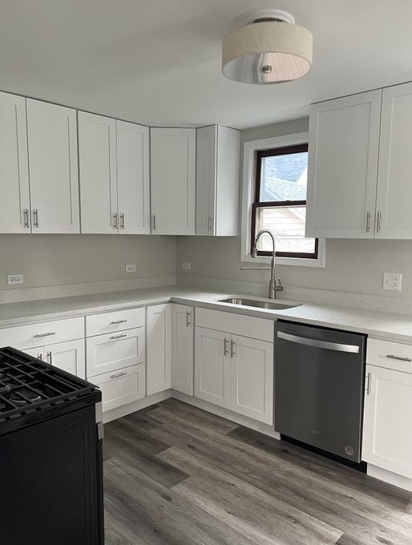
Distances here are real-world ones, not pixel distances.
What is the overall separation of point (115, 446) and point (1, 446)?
187 cm

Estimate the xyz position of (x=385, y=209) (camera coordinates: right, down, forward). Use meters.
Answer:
(1.14, -0.40, 2.62)

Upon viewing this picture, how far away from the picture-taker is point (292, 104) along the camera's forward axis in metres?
2.94

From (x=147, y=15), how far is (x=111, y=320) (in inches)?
80.6

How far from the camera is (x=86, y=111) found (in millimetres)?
3152

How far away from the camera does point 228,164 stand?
12.1 ft

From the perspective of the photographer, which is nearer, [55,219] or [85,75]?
[85,75]

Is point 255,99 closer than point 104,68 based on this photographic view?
No

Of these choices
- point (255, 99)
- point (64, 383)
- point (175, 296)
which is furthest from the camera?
point (175, 296)

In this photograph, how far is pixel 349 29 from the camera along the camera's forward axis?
185 cm

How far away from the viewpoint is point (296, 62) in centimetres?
184

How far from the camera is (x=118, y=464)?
2.63 m

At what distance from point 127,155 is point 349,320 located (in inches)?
87.6

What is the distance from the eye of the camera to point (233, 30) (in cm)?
181

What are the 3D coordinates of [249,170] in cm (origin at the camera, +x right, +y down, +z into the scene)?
(40, -93, 374)

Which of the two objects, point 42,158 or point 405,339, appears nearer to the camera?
point 405,339

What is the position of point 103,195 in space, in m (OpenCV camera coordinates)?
(-0.83, -0.63, 3.35)

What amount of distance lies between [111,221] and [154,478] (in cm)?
198

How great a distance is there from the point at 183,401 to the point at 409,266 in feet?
6.99

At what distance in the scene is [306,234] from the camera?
302 centimetres

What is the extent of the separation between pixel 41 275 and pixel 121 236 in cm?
86

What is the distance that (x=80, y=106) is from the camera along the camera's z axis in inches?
120

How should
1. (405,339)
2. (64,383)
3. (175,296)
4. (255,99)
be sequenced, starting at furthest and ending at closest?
(175,296), (255,99), (405,339), (64,383)
